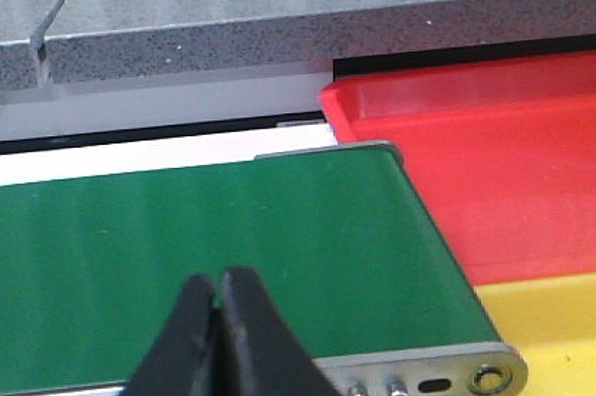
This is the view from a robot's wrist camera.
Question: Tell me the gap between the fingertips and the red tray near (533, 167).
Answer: ~42.0 centimeters.

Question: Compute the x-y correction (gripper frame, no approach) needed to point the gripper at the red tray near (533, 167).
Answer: Right: 21.0 centimeters and down: 11.8 centimeters.

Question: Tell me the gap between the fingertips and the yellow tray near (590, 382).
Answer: ~27.0 centimeters.

